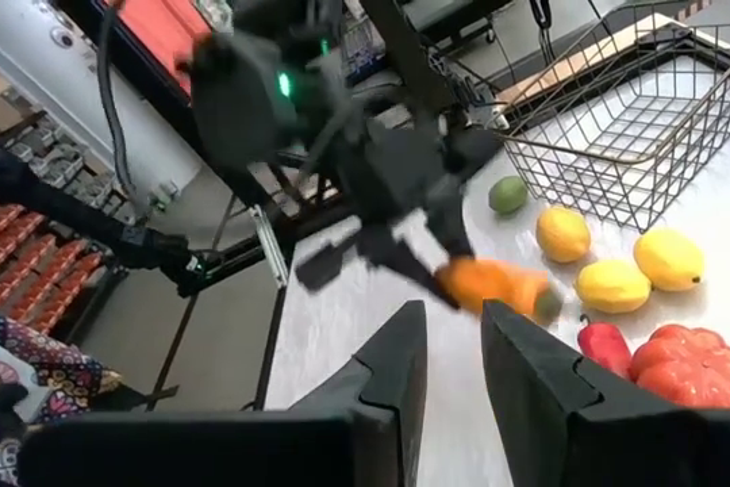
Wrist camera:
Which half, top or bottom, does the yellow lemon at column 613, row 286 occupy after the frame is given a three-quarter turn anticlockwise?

Bottom.

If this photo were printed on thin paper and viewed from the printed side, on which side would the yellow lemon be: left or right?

Right.

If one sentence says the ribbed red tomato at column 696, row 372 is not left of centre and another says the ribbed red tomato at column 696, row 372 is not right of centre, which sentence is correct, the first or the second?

The first.

